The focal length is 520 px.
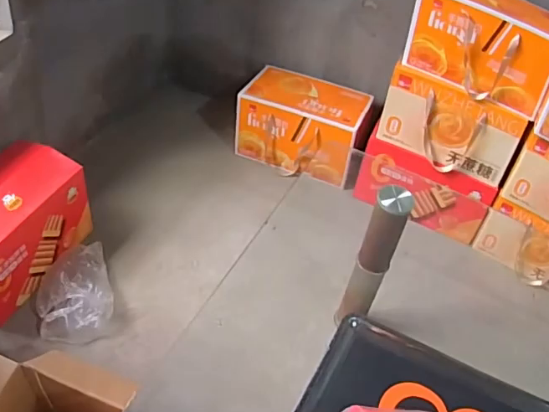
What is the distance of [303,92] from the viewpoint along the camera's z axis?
1.629 meters

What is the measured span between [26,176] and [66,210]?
0.468 feet

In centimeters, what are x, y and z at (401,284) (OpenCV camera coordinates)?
(37.6, 22.3, 146.5)

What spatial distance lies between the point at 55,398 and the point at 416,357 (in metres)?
0.655

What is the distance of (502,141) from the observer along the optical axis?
134.0 cm

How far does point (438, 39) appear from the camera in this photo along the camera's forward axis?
126.3 cm

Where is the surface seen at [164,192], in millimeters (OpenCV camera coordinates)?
(-340, -45, 1577)

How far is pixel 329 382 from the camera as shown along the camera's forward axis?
592 mm

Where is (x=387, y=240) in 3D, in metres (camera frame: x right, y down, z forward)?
(0.244, 0.071, 1.085)

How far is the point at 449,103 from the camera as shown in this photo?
52.59 inches

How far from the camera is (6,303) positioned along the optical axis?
45.14 inches

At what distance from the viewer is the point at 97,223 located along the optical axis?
1434mm

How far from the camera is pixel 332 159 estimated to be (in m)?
1.636

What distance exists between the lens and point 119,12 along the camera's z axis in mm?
1533
